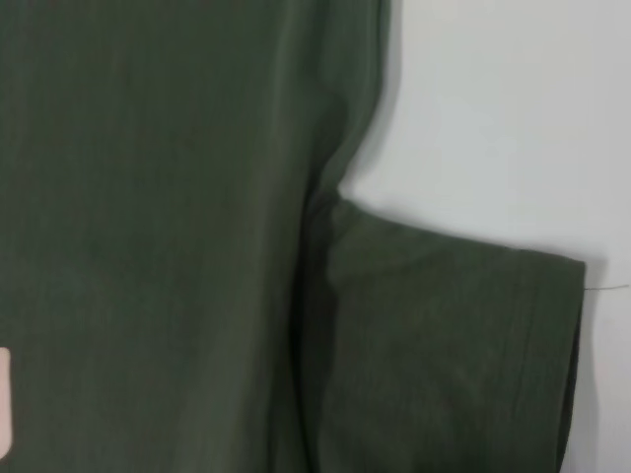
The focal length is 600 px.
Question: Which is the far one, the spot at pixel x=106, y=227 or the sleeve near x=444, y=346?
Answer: spot at pixel x=106, y=227

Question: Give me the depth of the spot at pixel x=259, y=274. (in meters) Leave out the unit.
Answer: 0.211

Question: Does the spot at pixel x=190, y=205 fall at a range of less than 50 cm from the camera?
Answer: Yes.

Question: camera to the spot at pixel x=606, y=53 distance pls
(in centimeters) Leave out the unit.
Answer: 21.7

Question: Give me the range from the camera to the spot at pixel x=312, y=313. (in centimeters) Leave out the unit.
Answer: 21.9

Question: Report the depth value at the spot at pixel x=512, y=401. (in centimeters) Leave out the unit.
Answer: 19.2

